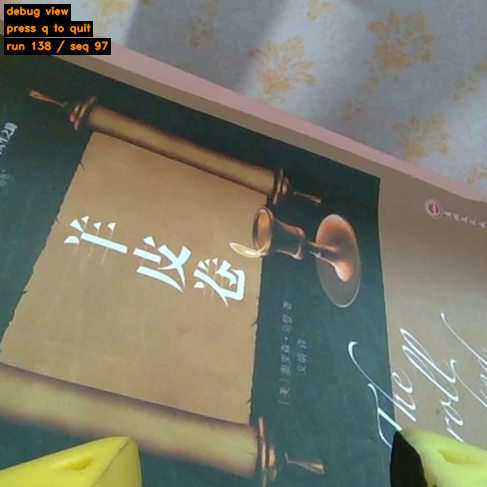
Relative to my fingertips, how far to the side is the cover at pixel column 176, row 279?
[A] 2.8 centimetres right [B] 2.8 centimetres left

B

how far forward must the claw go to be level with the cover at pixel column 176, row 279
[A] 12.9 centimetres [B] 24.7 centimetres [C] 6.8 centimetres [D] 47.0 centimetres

C

